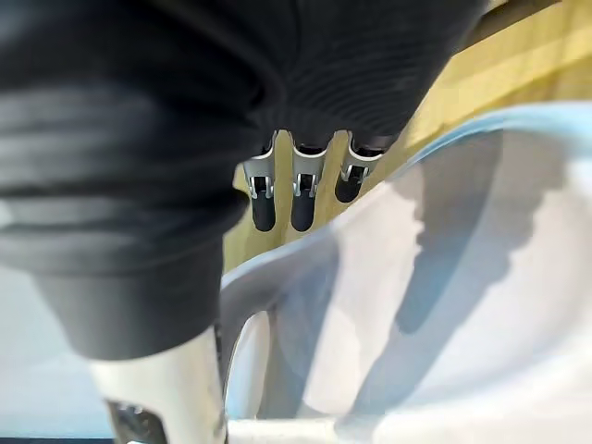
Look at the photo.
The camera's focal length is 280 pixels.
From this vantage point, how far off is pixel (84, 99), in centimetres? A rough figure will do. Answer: 4
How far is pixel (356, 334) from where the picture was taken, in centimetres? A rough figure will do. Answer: 16
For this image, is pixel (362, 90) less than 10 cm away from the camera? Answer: Yes.
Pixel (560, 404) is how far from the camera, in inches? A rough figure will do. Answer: 4
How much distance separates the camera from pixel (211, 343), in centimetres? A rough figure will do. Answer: 6
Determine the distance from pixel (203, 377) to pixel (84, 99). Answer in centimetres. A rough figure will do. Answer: 6
